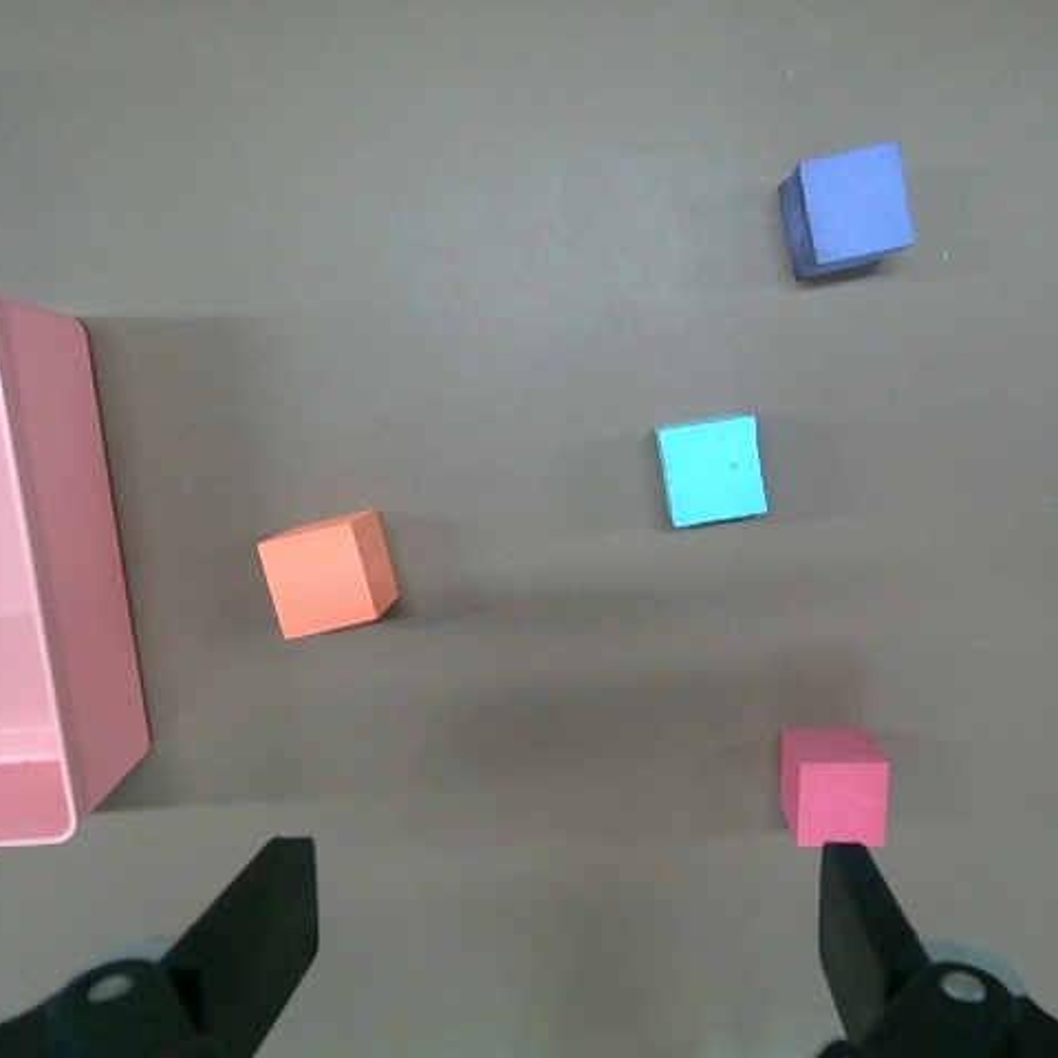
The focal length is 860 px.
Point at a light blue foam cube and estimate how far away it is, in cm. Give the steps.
Location: (710, 457)
Edge pixels: (705, 421), (721, 521)
Apparent size = sqrt((721 - 705)**2 + (521 - 421)**2) = 101 px
Physical size ~ 6.1 cm
Depth = focal length * physical size / apparent size = 860 * 6.1 / 101 = 51.9 cm
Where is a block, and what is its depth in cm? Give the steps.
Location: (327, 567)
Edge pixels: (270, 590), (388, 560)
Apparent size = sqrt((388 - 270)**2 + (590 - 560)**2) = 122 px
Physical size ~ 7.4 cm
Depth = focal length * physical size / apparent size = 860 * 7.4 / 122 = 52.2 cm
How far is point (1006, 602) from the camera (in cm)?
59.5
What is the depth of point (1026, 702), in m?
0.607
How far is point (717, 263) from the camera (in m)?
0.554
